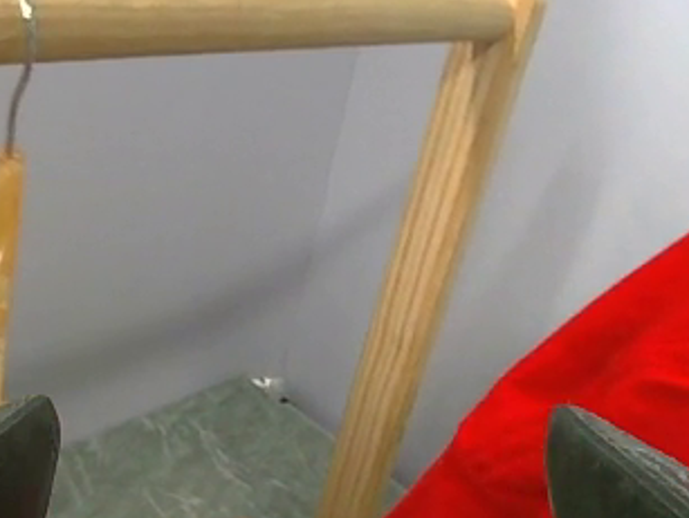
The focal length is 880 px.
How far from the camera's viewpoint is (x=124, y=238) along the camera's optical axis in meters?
0.856

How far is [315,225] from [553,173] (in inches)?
12.74

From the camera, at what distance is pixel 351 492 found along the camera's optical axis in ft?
2.235

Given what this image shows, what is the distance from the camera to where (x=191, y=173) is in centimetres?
88.4

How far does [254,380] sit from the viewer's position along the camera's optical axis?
1.121m

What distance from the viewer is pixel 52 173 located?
0.758 metres

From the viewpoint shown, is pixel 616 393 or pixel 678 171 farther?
pixel 678 171

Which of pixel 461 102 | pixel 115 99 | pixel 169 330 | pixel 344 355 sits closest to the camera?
pixel 461 102

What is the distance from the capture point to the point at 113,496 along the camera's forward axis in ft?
2.869

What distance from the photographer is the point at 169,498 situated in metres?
0.890

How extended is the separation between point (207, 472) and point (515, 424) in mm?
752

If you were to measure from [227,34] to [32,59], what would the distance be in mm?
85

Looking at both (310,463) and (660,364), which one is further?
(310,463)

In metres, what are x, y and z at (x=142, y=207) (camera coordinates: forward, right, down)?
(0.855, -0.198, -0.050)

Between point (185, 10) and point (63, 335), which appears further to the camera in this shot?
point (63, 335)

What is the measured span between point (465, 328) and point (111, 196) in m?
0.397

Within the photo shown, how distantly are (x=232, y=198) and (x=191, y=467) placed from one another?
0.970 feet

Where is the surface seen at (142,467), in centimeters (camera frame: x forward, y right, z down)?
(92.2, -21.7, 22.4)

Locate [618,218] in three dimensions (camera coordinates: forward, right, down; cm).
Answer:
(82.2, 25.1, -3.6)

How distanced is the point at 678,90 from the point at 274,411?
581 mm

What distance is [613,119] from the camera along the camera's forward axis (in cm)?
80.7

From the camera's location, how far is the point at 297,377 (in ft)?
3.747

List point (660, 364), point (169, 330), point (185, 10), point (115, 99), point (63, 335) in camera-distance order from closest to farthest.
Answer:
point (660, 364) < point (185, 10) < point (115, 99) < point (63, 335) < point (169, 330)
